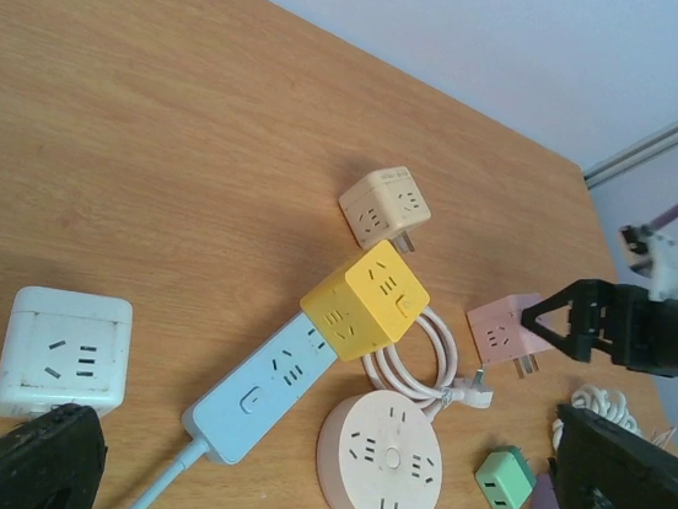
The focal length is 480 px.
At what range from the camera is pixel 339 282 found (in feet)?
1.060

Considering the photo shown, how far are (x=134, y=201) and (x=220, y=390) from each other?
15.2cm

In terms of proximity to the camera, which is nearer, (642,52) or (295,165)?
(295,165)

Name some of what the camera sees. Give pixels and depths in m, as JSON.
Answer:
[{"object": "white cube socket", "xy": [64, 351], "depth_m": 0.229}]

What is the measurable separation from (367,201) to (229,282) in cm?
14.9

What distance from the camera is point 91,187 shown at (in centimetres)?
32.9

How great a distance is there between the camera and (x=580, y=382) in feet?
1.964

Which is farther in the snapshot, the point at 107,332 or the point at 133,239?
the point at 133,239

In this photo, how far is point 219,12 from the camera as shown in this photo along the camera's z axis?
0.480 metres

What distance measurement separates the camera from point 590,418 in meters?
0.084

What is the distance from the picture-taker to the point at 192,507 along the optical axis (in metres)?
0.286

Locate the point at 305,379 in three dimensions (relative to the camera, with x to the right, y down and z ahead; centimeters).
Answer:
(-2.4, 8.8, 33.9)

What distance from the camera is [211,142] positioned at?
1.341 ft

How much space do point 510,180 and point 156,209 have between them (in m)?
0.527

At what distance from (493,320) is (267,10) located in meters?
0.411

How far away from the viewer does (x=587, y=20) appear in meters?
0.606

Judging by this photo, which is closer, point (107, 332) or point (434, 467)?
point (107, 332)

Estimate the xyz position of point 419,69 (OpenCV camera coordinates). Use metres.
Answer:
(0.109, -0.251, 0.660)
